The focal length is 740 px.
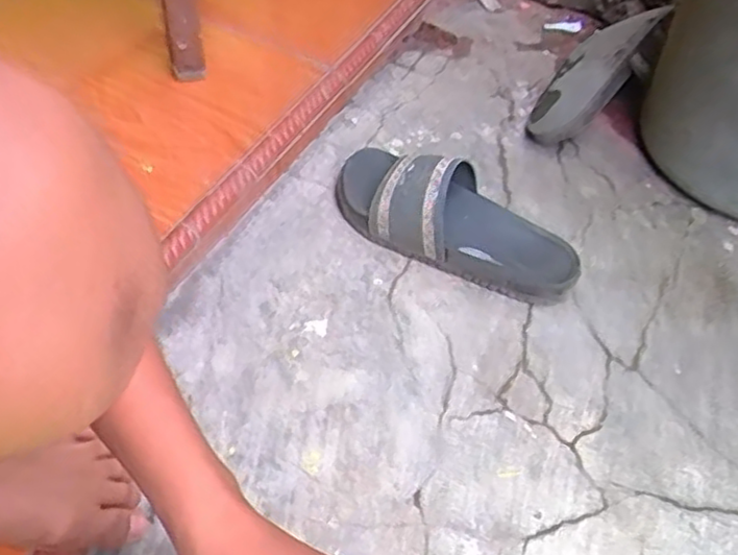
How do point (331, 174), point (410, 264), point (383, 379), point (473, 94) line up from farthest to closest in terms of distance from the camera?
point (473, 94), point (331, 174), point (410, 264), point (383, 379)

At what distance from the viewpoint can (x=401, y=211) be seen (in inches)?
29.60

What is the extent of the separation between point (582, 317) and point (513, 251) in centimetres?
9.2

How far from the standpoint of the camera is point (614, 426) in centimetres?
65.3

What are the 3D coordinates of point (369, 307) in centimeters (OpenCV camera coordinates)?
(0.1, 2.9, 72.4)

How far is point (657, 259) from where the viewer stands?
29.96 inches

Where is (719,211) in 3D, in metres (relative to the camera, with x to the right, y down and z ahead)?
(0.379, -0.072, 0.798)

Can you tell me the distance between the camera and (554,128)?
0.86m

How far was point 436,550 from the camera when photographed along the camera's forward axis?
1.878 ft

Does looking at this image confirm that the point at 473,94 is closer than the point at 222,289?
No

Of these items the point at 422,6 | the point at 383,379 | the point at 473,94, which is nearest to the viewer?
the point at 383,379

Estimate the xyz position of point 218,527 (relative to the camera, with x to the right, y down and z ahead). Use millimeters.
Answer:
(-71, 118, 347)

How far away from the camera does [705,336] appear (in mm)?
714

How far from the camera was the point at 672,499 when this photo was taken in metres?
0.61

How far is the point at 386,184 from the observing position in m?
0.77

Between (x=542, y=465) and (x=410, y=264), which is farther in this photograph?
(x=410, y=264)

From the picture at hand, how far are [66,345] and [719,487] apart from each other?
0.60 metres

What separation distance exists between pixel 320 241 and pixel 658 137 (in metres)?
0.37

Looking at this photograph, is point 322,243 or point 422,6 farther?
point 422,6

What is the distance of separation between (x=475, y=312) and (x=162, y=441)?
0.42m

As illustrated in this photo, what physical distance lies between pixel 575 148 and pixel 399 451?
0.44 metres

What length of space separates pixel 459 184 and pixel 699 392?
0.31 meters

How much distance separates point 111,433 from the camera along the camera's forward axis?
361 mm
